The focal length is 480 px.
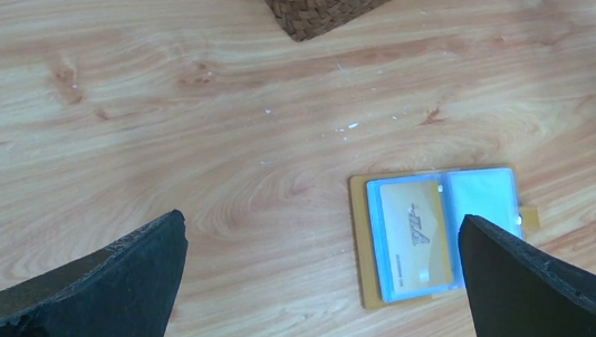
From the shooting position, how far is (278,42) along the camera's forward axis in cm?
38.2

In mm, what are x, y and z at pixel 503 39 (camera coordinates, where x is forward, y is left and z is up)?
(443, -195, 122)

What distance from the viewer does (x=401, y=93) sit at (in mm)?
405

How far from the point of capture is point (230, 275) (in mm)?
346

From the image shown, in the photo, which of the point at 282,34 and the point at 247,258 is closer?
the point at 247,258

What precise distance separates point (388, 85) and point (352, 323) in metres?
0.194

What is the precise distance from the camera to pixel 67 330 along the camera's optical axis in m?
0.083

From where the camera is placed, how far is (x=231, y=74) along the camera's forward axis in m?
0.369

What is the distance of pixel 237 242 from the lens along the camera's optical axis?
35.1 centimetres

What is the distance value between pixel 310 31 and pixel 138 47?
126 millimetres

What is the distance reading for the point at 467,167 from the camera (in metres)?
0.411

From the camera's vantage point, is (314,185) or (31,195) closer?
(31,195)

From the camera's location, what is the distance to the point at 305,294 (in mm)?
358

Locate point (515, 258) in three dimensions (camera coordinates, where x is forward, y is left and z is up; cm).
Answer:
(10.5, -4.9, -2.0)

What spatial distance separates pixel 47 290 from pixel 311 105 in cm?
30.7

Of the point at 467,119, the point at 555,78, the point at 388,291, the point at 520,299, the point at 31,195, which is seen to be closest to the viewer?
the point at 520,299

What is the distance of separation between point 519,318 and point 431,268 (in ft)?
0.937
